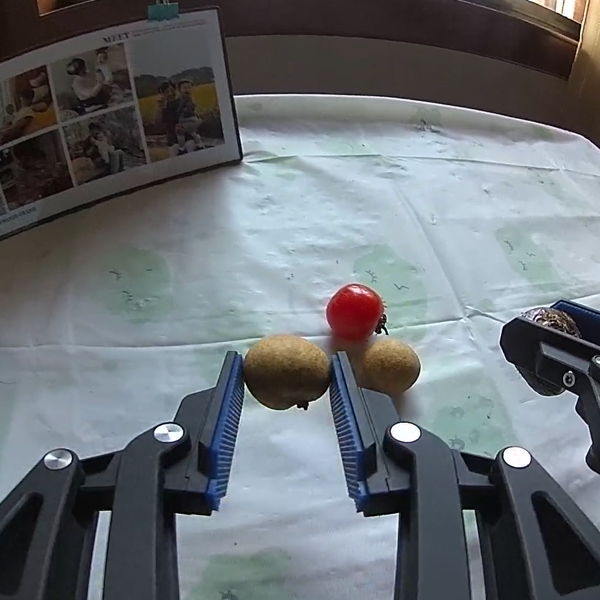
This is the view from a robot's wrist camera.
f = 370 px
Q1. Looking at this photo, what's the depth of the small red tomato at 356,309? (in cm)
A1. 18.1 cm

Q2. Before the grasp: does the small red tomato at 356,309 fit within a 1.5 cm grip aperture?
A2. no

